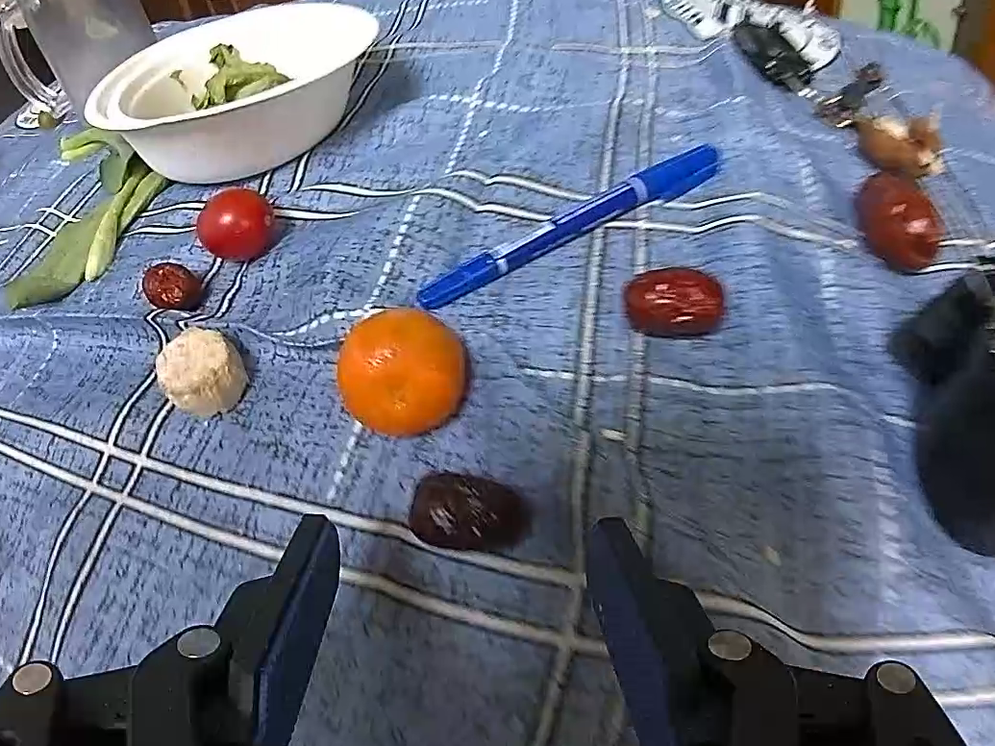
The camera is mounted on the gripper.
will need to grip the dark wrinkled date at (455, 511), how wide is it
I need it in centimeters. My estimate is 1.7 centimeters.
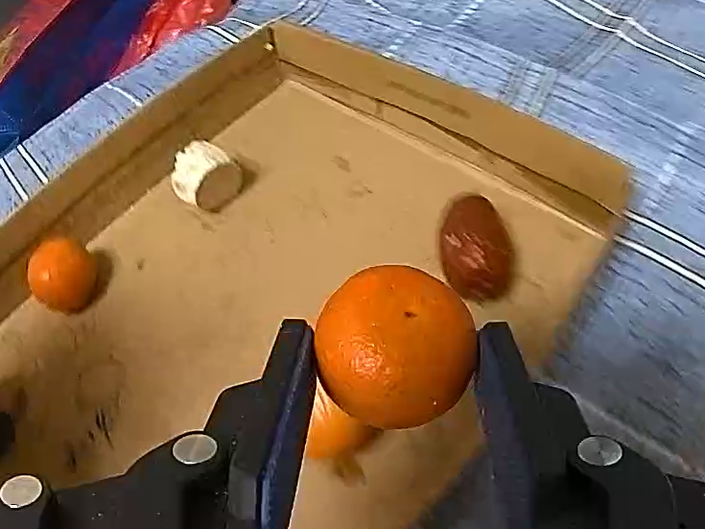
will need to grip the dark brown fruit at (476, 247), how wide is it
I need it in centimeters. My estimate is 2.7 centimeters.
